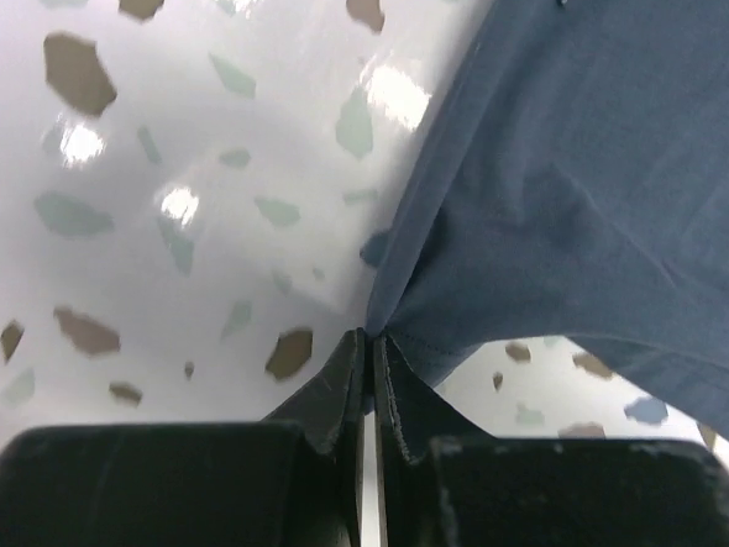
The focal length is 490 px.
the point at 307,184 distance to camera	5.7 inches
distant one of the point at 523,17, the point at 425,336	the point at 425,336
the point at 236,195 distance to camera	5.6 inches
the point at 321,106 camera range	5.5 inches
range to the point at 225,447	1.3 inches
the point at 122,231 observed depth	5.6 inches
